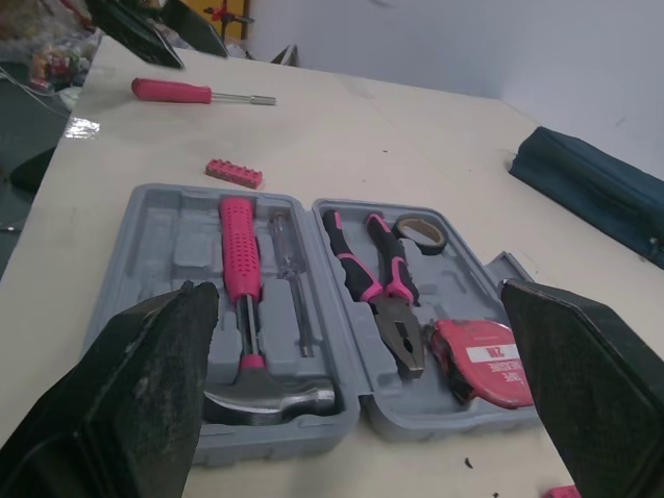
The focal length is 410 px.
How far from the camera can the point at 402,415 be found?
19.4 cm

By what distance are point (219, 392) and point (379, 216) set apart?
0.202m

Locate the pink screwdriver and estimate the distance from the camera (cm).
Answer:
[198,93], 47.7 cm

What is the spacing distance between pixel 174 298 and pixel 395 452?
0.503 ft

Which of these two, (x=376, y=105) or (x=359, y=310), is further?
(x=376, y=105)

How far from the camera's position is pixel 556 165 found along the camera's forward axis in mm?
511

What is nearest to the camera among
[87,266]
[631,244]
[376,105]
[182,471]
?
[182,471]

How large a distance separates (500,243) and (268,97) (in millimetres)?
348

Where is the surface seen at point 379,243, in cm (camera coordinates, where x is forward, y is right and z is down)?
(31.0, 3.5, -0.4)

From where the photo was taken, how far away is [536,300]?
83mm

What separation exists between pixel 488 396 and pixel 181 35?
0.385 meters

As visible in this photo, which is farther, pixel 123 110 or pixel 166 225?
pixel 123 110

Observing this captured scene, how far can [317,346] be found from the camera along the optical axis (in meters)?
0.218

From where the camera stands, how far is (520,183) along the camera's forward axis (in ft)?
1.728

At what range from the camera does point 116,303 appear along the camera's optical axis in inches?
8.04

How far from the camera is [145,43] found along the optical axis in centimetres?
34.9

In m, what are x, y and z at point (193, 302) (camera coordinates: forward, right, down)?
(0.086, -0.029, 0.011)

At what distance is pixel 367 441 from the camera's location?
7.61 inches
